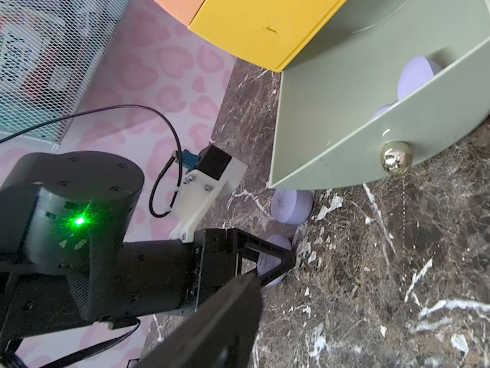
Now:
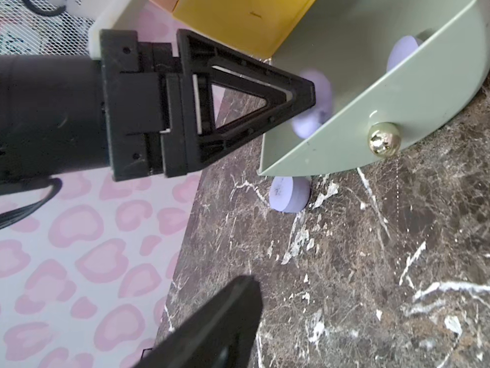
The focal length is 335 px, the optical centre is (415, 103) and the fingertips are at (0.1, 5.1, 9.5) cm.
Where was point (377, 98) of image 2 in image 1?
[393, 118]
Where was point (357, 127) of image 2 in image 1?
[370, 144]
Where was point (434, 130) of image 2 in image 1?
[443, 149]
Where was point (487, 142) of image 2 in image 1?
out of view
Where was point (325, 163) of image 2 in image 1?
[336, 179]
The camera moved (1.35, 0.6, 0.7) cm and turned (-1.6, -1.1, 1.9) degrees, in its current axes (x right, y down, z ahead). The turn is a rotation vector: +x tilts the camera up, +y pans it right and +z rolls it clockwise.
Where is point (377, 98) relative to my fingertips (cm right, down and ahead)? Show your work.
In image 1: (393, 118)
Lens distortion: small
Without the rotation = (393, 118) rotated by (1.6, 1.1, -1.9) degrees = (400, 109)
Parallax in x = 400 - 377 = 23 px
Pixels from centre = 400 - 415 = -15 px
Depth = (focal length * move right - pixels from centre * move ahead) / parallax = (335 * 1.35 - (-15) * 0.7) / 23 = (452.25 - (-10.5)) / 23 = 462.75 / 23 = 20.1 cm
Right of the camera = (x - centre x) * depth / focal length = (377 - 415) * 20.1 / 335 = -2.3 cm
Down from the camera = (y - centre y) * depth / focal length = (98 - 103) * 20.1 / 335 = -0.3 cm
Offset = (right, down, depth) - fingertips = (-2.3, -0.3, 20.1) - (0.1, 5.1, 9.5) = (-2.4, -5.4, 10.6) cm
Would closing now pinch that exact spot? no
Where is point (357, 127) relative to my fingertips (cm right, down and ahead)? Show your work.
In image 1: (370, 144)
Lens distortion: small
Without the rotation = (370, 144) rotated by (1.6, 1.1, -1.9) degrees = (378, 136)
Parallax in x = 378 - 357 = 21 px
Pixels from centre = 378 - 415 = -37 px
Depth = (focal length * move right - pixels from centre * move ahead) / parallax = (335 * 1.35 - (-37) * 0.7) / 21 = (452.25 - (-25.9)) / 21 = 478.15 / 21 = 22.8 cm
Right of the camera = (x - centre x) * depth / focal length = (357 - 415) * 22.8 / 335 = -3.9 cm
Down from the camera = (y - centre y) * depth / focal length = (127 - 103) * 22.8 / 335 = 1.6 cm
Offset = (right, down, depth) - fingertips = (-3.9, 1.6, 22.8) - (0.1, 5.1, 9.5) = (-4.0, -3.5, 13.3) cm
Would closing now pinch that exact spot? no
